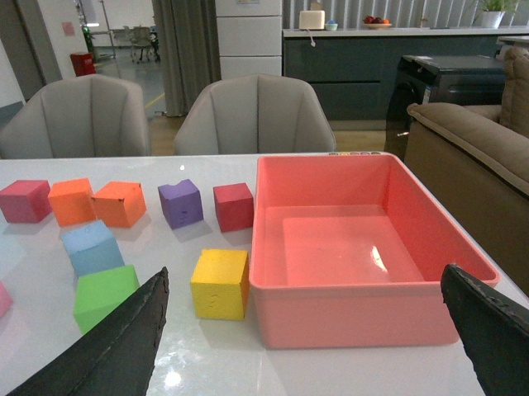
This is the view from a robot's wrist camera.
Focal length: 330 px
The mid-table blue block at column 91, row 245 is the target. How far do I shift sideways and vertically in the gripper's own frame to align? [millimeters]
The in-plane displacement from the gripper axis to the mid-table blue block at column 91, row 245 amounts to 241 mm to the left and 199 mm down.
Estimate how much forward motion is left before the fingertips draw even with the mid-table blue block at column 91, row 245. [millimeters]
272 mm along the approach axis.
